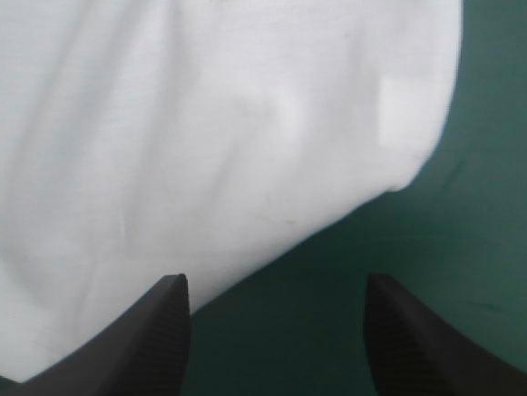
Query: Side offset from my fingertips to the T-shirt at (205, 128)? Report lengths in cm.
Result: 2.3 left
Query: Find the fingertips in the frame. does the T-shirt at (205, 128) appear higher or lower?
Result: higher
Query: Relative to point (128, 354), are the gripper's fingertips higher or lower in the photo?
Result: higher
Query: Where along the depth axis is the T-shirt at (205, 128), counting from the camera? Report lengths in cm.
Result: 15.5
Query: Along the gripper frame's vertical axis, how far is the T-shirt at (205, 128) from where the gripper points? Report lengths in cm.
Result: 3.8 up
